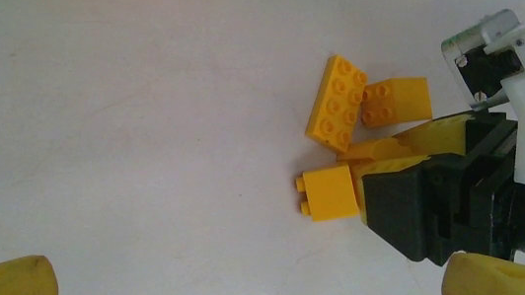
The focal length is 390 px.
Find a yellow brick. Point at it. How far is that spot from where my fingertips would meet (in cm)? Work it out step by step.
Where the fingertips would meet: pixel (248, 275), depth ≈ 9.4 cm
Yellow brick: pixel (328, 187), depth ≈ 24.2 cm
Forward = object depth - fingertip depth = 24.2 - 9.4 = 14.8 cm
Right of the fingertips ≈ 5.2 cm
Down from the fingertips ≈ 0.1 cm
Straight-line distance = √(forward² + right² + down²) = √(14.8² + 5.2² + 0.1²) = 15.7 cm
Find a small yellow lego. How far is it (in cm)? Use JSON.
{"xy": [335, 111], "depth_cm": 26.4}
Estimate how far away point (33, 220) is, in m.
0.18
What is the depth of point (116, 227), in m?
0.20
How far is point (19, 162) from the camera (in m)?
0.18
